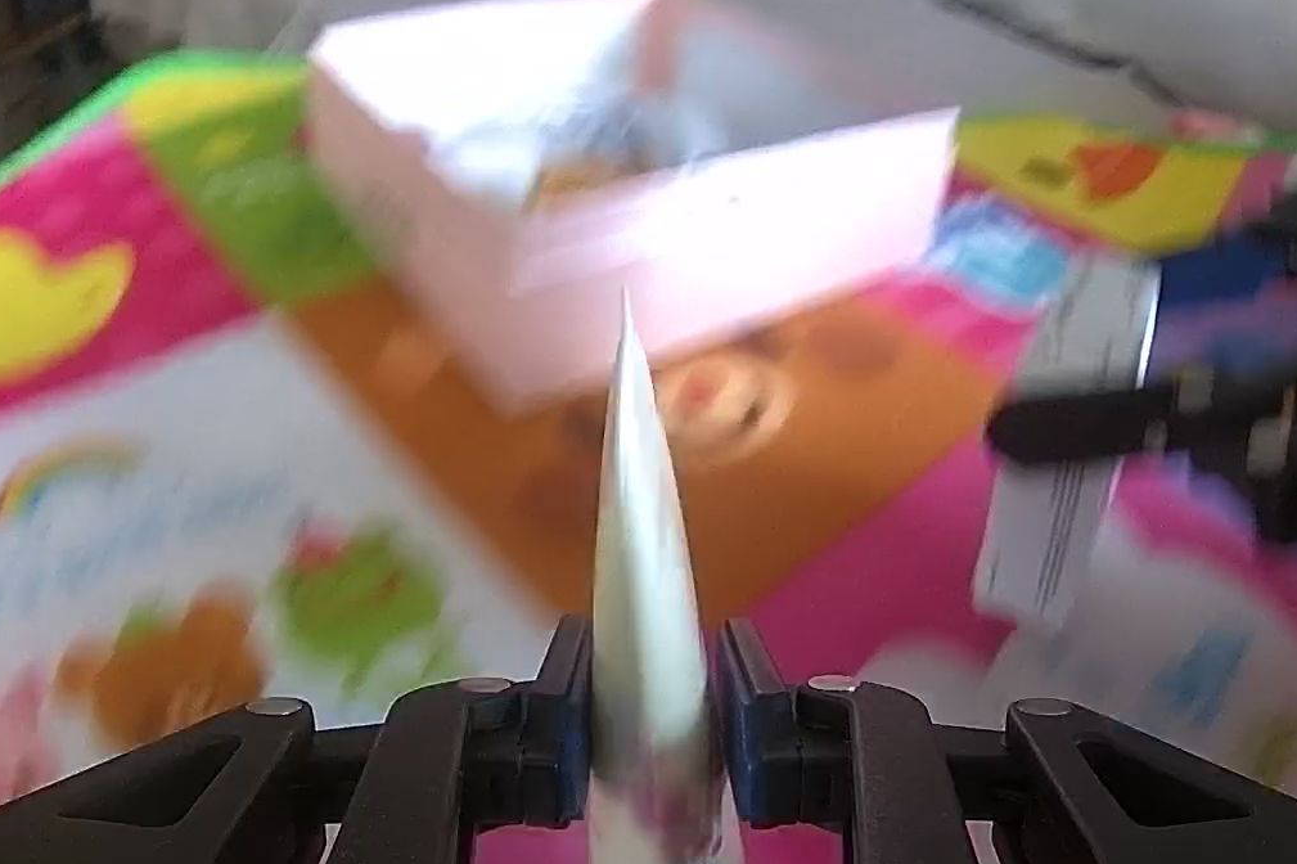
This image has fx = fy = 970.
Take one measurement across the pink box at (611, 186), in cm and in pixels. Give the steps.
Physical size ≈ 23.7 cm
Edges: (360, 228), (953, 130)
Size in pixels = √((953 - 360)² + (228 - 130)²) = 601 px
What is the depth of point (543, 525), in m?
0.269
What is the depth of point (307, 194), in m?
0.403
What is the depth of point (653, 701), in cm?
12.3
